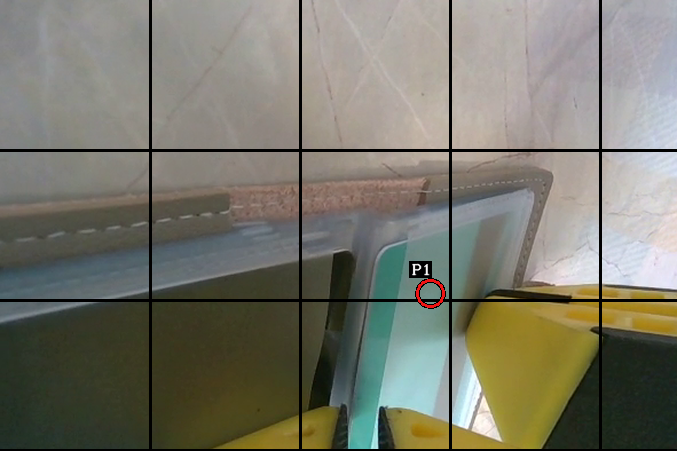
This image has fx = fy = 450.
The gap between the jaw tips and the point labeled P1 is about 33 mm.
